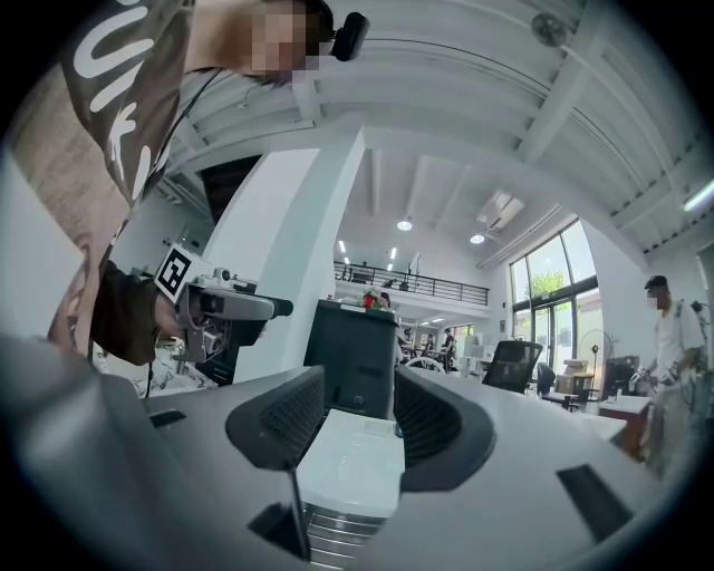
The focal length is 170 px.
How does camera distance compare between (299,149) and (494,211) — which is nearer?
(299,149)

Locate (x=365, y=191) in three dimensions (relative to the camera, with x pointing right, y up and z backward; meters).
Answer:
(0.288, 3.635, -6.133)

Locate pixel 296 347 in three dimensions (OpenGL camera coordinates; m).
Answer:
(-0.271, -0.280, -0.688)

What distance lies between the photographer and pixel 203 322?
185mm

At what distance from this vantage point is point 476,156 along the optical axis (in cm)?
102.2

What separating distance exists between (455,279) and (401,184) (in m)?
4.361

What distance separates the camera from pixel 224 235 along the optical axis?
1130 mm

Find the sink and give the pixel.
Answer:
(351,457)

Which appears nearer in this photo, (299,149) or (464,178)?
(299,149)

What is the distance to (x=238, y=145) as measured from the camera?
1.260 metres

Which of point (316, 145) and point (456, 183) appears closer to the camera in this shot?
point (316, 145)

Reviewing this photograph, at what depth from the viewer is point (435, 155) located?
45.18 inches

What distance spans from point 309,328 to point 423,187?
6.102m

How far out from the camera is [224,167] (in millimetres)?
1649

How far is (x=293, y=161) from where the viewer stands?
1331mm

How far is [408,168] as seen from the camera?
4808 millimetres

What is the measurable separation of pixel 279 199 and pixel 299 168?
1.201ft

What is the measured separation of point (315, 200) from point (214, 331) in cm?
75.9
